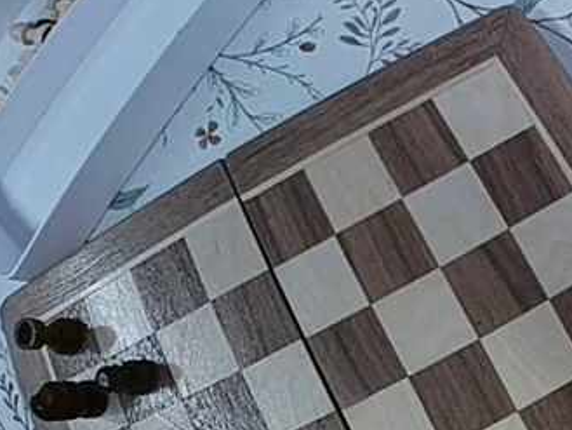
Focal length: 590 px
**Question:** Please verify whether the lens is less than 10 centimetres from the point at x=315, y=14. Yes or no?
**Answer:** No.

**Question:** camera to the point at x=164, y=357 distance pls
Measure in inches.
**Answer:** 9.5 inches.

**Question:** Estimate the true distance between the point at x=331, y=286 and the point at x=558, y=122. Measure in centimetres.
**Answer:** 11.0 centimetres.

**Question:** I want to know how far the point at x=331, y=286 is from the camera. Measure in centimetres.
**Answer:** 22.6 centimetres.

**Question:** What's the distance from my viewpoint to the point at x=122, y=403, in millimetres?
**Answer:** 244 millimetres.

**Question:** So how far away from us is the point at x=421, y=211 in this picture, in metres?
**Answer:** 0.221 metres.

